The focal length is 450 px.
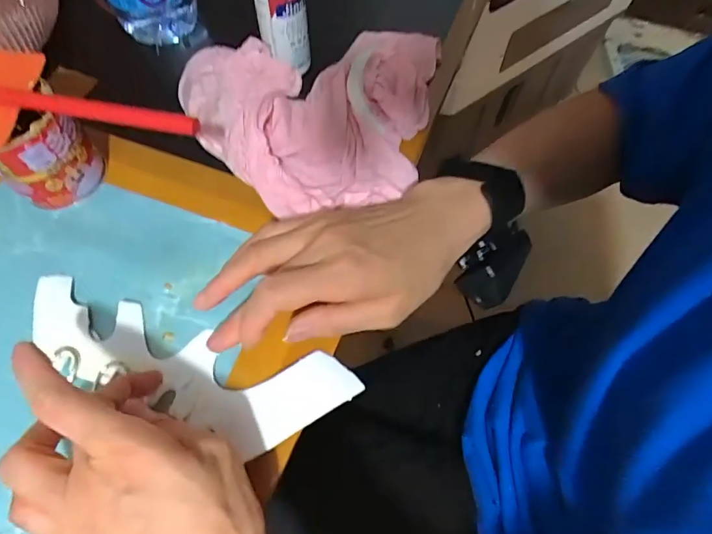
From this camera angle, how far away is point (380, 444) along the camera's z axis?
1.396 ft

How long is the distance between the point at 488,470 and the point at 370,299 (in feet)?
0.762

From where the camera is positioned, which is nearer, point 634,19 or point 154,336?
point 154,336

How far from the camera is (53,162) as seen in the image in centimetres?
30.4

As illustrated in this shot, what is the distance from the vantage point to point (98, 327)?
11.67 inches

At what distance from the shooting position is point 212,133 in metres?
0.351

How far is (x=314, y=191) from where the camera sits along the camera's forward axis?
1.097ft

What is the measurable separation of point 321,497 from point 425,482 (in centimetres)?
9.5

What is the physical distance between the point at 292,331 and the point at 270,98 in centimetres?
17.7

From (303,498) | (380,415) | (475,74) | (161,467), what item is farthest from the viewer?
(475,74)

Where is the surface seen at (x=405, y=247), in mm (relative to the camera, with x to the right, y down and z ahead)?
(29, -11, 260)

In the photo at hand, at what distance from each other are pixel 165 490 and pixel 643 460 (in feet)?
0.774

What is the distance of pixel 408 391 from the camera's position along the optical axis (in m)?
0.454

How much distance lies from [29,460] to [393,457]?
0.294 m

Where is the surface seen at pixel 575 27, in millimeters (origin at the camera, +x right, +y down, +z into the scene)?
(435, -474, 894)

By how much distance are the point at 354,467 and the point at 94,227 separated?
29.6 cm

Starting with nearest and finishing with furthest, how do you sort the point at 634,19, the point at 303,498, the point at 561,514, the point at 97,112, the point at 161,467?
the point at 161,467
the point at 97,112
the point at 561,514
the point at 303,498
the point at 634,19

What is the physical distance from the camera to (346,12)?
62.1 cm

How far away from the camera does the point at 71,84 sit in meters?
0.407

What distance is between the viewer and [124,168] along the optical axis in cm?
35.4

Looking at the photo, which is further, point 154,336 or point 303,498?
point 303,498

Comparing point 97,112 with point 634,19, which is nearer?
point 97,112

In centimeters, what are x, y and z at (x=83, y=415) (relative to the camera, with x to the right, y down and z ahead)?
(-12.2, 6.7, 20.2)
